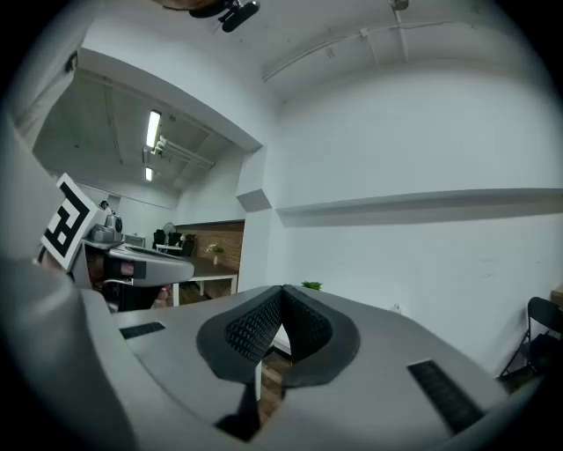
the spot at pixel [213, 243] distance from lens ... 2.32 meters
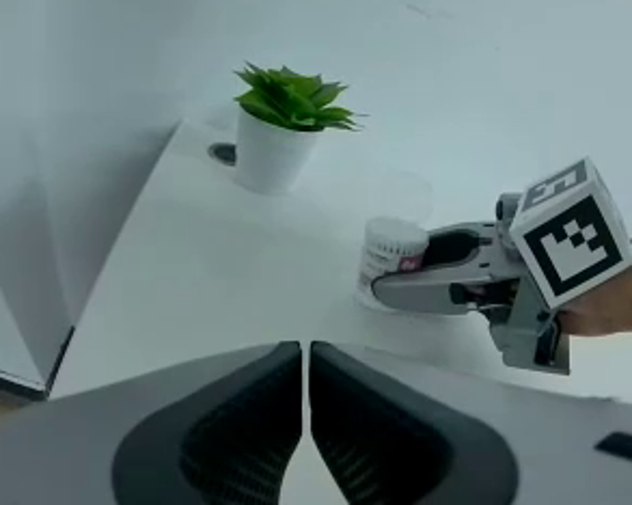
the spot at pixel [326, 264] distance from lens ... 0.35 meters
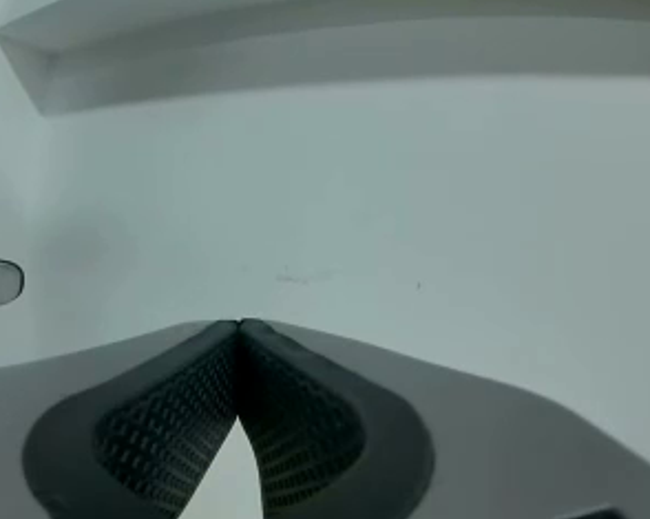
the spot at pixel [180, 18] distance from lens ... 0.44 meters
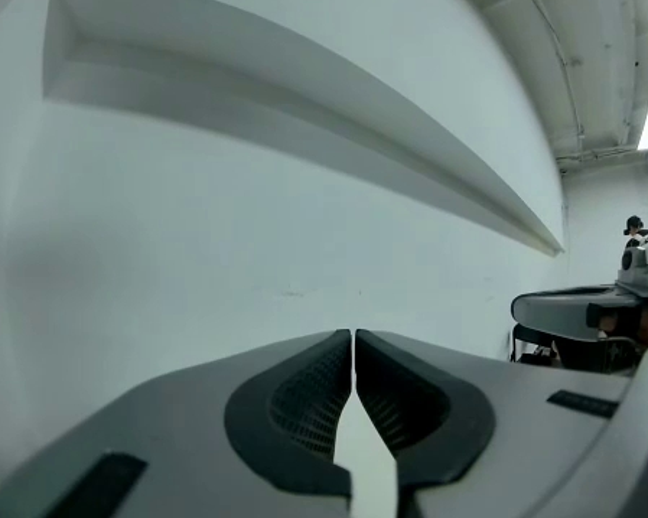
the spot at pixel [539, 134] distance from lens ... 1.25 meters
